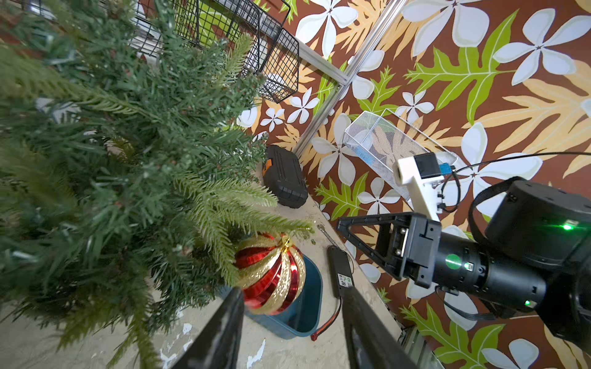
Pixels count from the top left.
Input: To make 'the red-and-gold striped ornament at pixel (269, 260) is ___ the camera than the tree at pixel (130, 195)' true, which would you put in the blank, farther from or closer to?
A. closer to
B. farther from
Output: B
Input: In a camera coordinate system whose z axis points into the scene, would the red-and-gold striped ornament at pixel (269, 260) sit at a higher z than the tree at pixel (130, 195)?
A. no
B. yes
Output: B
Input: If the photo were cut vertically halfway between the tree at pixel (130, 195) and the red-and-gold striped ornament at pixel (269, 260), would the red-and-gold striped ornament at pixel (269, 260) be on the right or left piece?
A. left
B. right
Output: B
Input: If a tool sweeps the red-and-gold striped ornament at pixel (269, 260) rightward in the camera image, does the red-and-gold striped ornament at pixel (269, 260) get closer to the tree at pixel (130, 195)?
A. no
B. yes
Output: A
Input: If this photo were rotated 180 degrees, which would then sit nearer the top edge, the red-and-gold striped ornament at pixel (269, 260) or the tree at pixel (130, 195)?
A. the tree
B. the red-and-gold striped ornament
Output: B
